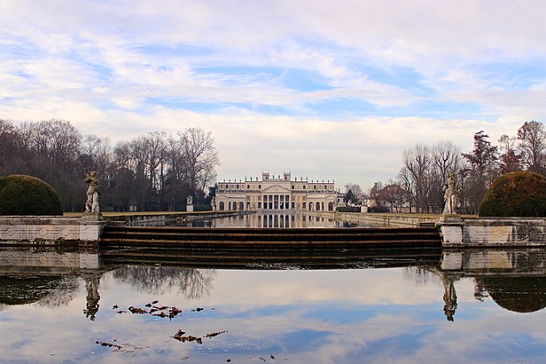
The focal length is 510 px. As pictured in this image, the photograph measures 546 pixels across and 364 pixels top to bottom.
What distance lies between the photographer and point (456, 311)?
24.7 feet

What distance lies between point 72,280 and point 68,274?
0.96m

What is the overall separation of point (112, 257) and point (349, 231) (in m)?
7.78

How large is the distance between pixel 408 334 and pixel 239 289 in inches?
150

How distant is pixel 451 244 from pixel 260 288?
397 inches

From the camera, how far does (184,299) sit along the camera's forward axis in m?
8.42

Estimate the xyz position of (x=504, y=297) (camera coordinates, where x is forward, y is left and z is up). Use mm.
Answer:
(8555, -3905, -1949)

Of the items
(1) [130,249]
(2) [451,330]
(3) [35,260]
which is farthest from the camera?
(1) [130,249]

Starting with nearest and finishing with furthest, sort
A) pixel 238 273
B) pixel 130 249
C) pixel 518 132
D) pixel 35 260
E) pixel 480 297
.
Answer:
pixel 480 297 → pixel 238 273 → pixel 35 260 → pixel 130 249 → pixel 518 132

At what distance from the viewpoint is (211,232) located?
58.5ft

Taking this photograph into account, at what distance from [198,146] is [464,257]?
55.8 m

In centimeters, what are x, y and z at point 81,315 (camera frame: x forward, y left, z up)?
(724, 267, -187)

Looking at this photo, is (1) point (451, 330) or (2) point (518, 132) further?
(2) point (518, 132)

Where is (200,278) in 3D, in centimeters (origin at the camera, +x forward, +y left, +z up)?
(1079, 151, -201)

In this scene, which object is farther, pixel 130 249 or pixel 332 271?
pixel 130 249

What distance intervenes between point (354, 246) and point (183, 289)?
8.45m

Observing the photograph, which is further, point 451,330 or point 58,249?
point 58,249

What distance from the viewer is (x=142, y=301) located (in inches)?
323

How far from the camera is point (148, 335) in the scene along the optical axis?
626cm

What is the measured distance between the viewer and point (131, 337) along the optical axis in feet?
20.1

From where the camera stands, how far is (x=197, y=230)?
18002 millimetres

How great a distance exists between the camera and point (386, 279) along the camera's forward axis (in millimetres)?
10693

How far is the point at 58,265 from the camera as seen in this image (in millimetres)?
12990
